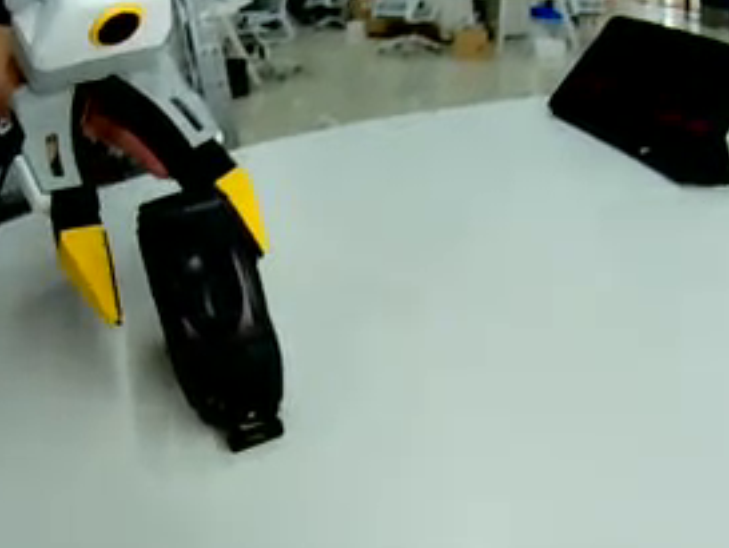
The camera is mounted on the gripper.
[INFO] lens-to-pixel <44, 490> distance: 197 mm
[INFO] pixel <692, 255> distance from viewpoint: 330 mm
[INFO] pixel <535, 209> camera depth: 386 mm
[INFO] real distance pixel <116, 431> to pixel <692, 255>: 354 mm
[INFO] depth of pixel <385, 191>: 423 mm
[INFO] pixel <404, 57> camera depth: 3946 mm
